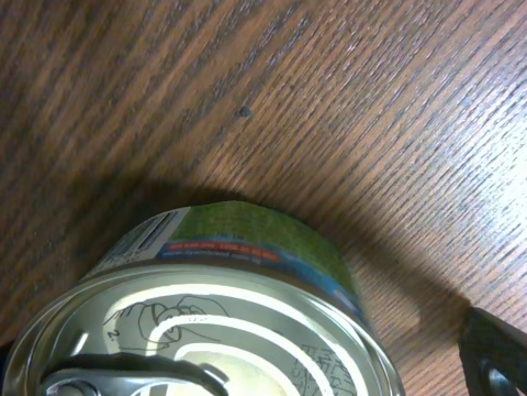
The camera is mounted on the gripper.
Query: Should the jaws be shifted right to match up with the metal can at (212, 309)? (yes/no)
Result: No.
